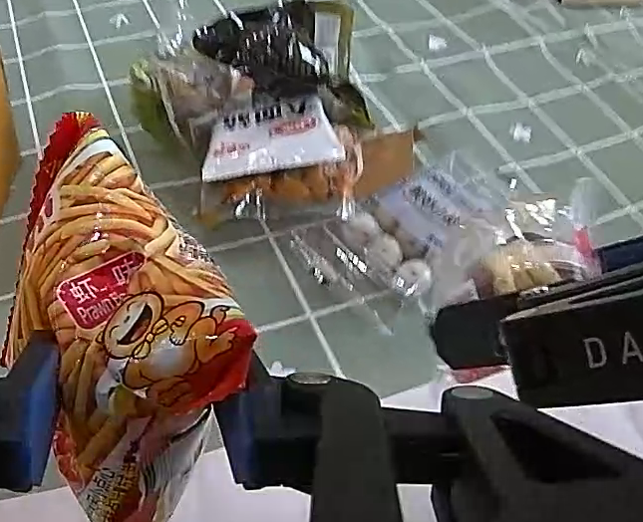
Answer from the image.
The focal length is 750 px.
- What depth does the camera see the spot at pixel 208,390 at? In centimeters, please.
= 13.1
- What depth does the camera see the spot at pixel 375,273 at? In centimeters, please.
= 32.3
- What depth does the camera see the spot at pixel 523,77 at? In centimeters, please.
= 44.8
